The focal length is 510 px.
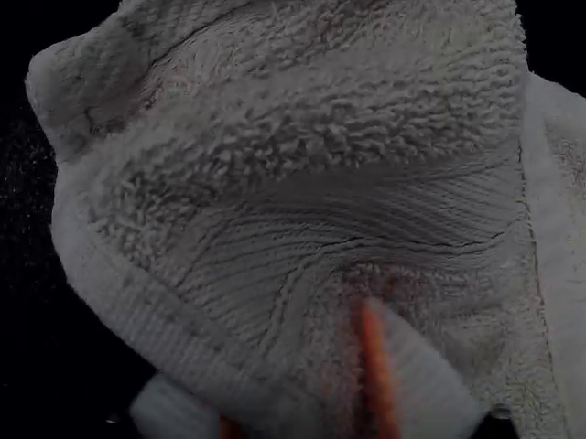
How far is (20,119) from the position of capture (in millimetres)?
106

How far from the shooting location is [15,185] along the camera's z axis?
103 mm

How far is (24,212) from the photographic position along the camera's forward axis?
103 millimetres

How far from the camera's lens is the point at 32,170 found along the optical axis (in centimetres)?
10.5

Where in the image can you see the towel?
(275, 146)
